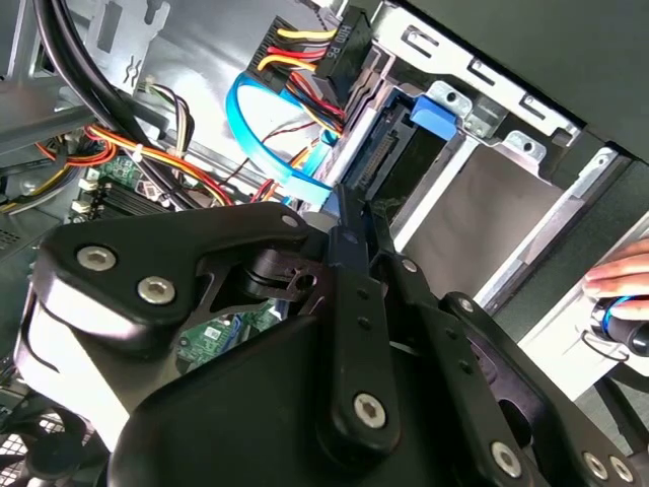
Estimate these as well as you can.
Prompt: I need to know which of the spot at pixel (524, 124) and the spot at pixel (248, 424) is farther from the camera.
Response: the spot at pixel (524, 124)

Prompt: Give me the range from the camera to the spot at pixel (560, 216). Report lengths in centimeters.
Response: 15.3 centimetres

Prompt: Tell me if the spot at pixel (522, 203) is nearer to the camera than 8 centimetres.
Response: no

Prompt: Is the spot at pixel (213, 153) less than 15 centimetres out from the lens?
Response: no

Prompt: Tell me how far into the scene the spot at pixel (241, 338) sits, measured from the camera. Report lengths in centimeters.
Response: 34.1 centimetres

Prompt: Distance of the spot at pixel (16, 302) from the lens, in centimeters?
Response: 31.8 centimetres

Prompt: how far is it the spot at pixel (560, 216) to the spot at pixel (248, 424)
Report lengths in centimeters.
Response: 14.3 centimetres

